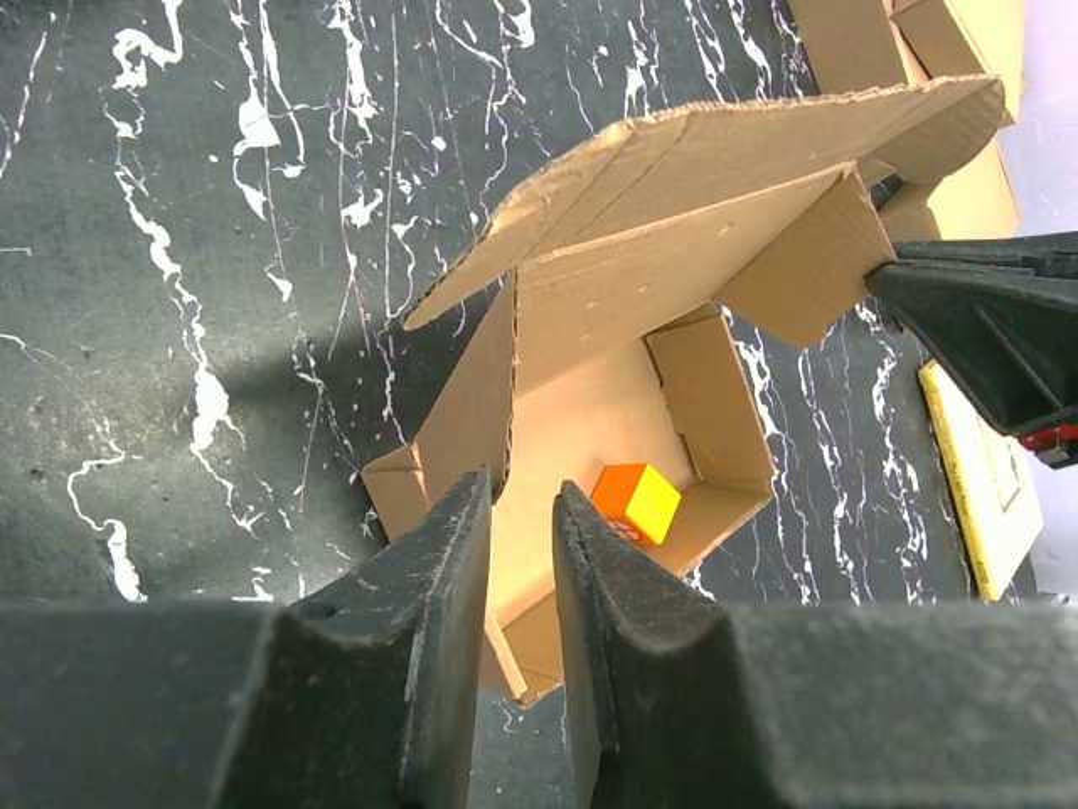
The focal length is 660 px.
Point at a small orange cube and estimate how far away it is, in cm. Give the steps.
Pixel: (637, 501)
Edge pixels: (597, 484), (672, 515)
Size in the image = √((672 - 597)² + (515 - 484)²) = 81 px
Real size ≈ 3.8 cm
Depth = focal length · real size / size in the image = 660 · 3.8 / 81 = 31.0 cm
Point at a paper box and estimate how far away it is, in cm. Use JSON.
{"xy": [960, 37], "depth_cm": 45.1}
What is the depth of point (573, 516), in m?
0.115
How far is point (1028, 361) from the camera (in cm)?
23.6
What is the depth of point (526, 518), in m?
0.297
